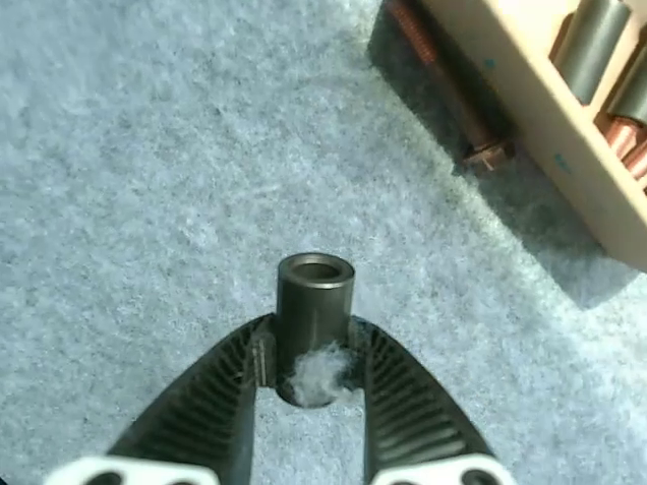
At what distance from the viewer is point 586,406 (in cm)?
21.8

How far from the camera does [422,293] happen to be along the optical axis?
20.1cm

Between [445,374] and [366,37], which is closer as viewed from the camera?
[366,37]

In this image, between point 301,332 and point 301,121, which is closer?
point 301,332

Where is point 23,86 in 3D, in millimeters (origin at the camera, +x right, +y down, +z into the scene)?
(-112, -58, 175)

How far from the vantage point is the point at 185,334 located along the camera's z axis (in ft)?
0.665

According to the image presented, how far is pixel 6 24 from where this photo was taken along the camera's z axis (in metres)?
0.169

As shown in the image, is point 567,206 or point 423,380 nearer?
point 423,380

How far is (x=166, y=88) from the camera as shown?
0.177m

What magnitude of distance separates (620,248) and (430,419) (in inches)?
5.36

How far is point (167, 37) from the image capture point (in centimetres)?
17.2

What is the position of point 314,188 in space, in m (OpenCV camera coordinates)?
(-0.004, -0.022, 0.188)

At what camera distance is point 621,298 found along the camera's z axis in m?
0.205

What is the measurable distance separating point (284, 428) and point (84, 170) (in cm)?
14.2

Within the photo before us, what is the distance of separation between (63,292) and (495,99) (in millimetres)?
190

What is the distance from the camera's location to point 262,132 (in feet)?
0.599

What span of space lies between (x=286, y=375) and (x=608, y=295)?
166 mm
